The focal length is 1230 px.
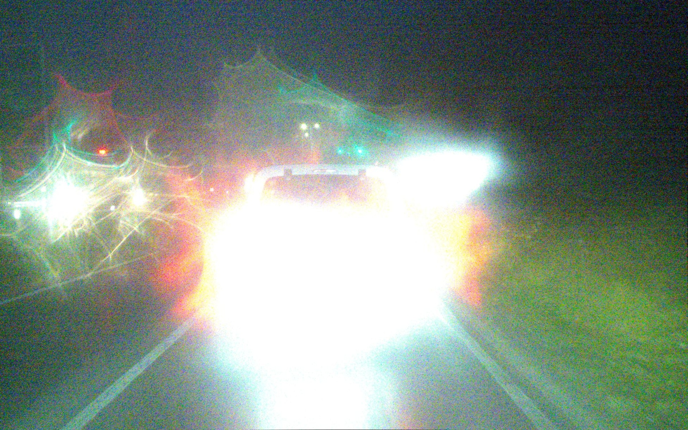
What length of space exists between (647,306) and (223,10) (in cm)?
487

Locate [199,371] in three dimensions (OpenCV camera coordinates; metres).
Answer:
(-1.25, 1.40, 10.78)

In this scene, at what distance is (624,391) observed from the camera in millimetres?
8352

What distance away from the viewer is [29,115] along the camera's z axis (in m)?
30.6

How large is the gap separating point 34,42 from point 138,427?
78.6 ft

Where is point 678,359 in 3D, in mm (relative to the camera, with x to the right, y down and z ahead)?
(2625, 1155, 9555)

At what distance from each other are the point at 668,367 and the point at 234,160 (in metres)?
4.27

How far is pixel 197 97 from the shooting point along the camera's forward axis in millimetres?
11153

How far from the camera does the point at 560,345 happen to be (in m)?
10.5

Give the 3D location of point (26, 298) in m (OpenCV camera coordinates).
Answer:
(-4.68, 1.29, 18.25)

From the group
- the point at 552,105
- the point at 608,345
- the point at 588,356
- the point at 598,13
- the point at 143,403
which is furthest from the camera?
the point at 598,13

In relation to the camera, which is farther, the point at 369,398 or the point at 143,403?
the point at 369,398

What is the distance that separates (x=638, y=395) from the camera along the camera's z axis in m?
8.21

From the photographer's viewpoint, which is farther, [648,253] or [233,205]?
[648,253]

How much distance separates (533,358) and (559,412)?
1957 millimetres

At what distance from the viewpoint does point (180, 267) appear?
1120 cm

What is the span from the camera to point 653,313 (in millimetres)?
11485

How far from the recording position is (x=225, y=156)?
11199mm

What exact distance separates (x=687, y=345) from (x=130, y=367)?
182 inches

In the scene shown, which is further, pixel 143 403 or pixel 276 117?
pixel 276 117

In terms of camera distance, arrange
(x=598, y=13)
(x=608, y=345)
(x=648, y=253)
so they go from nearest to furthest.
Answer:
(x=608, y=345) < (x=648, y=253) < (x=598, y=13)

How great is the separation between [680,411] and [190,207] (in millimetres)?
5241

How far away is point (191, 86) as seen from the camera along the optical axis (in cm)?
1132
